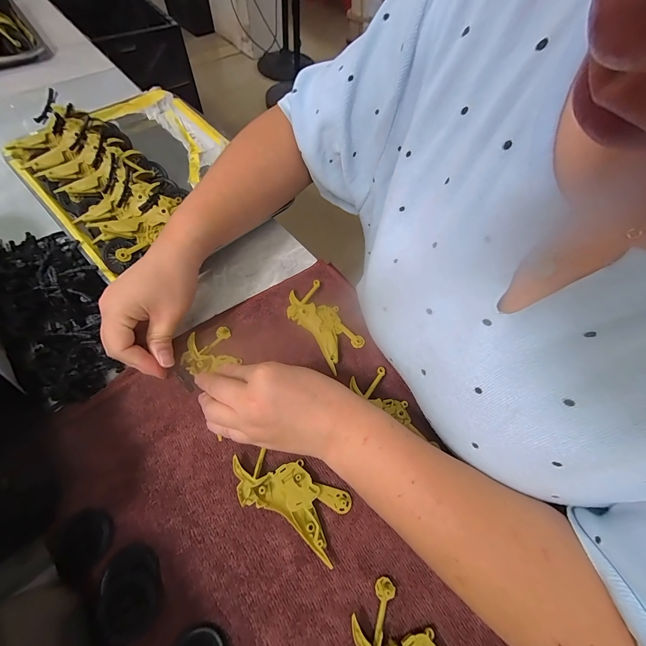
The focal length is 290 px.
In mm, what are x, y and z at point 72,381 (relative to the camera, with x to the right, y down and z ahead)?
(-219, 51, 252)

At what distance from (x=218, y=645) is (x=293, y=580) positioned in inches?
2.32

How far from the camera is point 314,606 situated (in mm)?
213

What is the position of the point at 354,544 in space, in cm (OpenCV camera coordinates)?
(2.5, 17.7, 23.1)

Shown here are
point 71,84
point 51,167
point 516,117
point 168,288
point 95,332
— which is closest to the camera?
point 516,117

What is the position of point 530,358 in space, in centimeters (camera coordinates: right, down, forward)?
(12.3, 2.1, 17.1)

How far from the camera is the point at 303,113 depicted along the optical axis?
0.946 ft

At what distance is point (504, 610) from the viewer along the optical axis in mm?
170

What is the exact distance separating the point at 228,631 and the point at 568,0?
0.43m

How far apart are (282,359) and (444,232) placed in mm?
191

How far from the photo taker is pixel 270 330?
0.31 metres

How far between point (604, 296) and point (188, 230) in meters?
0.30

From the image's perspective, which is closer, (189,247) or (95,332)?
(189,247)

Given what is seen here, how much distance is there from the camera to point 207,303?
1.078 feet

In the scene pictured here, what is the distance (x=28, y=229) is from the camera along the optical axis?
36.1 centimetres

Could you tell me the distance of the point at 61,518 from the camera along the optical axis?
22.5 centimetres

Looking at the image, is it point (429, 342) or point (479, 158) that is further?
point (429, 342)

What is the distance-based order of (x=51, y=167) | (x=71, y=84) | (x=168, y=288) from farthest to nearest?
(x=71, y=84) → (x=51, y=167) → (x=168, y=288)

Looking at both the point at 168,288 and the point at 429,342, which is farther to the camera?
the point at 168,288

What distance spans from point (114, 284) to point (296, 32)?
231.8 centimetres

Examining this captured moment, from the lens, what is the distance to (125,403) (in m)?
0.26

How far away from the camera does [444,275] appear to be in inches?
8.38

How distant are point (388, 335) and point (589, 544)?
0.19 metres
